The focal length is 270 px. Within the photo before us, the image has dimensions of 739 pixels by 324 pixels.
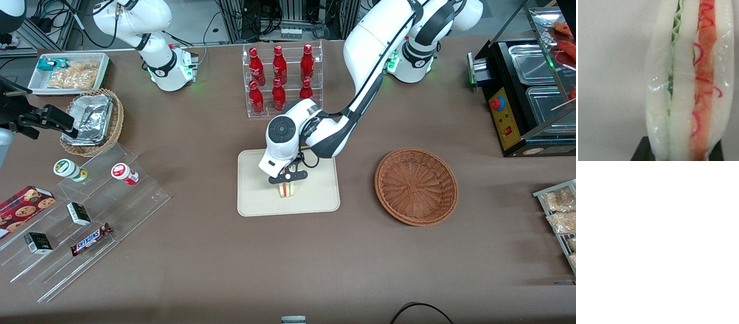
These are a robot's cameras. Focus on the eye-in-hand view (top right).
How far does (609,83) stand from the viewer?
9.03 inches

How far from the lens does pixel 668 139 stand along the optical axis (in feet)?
0.46

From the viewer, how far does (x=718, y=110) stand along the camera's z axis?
144 mm

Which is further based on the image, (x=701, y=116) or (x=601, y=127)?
(x=601, y=127)

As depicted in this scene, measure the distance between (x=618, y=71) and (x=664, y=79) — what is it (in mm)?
81

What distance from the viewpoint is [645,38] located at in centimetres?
21.2

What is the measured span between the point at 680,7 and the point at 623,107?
102 mm

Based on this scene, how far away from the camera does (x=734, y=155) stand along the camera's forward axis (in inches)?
9.24

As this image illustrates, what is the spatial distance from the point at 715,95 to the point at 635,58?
92mm

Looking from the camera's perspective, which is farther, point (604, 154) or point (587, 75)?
point (604, 154)

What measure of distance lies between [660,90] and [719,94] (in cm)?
3.2

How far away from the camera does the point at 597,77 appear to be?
22.9 cm

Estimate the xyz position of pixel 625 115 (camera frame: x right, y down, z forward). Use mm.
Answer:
(-26, 29, 237)

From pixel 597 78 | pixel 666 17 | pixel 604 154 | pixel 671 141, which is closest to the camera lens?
pixel 671 141

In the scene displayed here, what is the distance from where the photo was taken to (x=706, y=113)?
14.3cm

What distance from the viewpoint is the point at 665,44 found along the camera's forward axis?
0.524 ft

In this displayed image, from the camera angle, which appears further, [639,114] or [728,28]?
[639,114]

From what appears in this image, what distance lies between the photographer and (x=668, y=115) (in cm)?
14.4

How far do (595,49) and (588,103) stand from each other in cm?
4.7

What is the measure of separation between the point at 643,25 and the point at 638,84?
49 millimetres

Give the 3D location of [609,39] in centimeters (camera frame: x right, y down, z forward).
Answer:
(-3.7, -3.2, 21.7)

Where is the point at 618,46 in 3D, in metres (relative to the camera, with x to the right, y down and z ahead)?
(-0.030, -0.026, 0.218)

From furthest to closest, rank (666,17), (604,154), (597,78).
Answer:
1. (604,154)
2. (597,78)
3. (666,17)
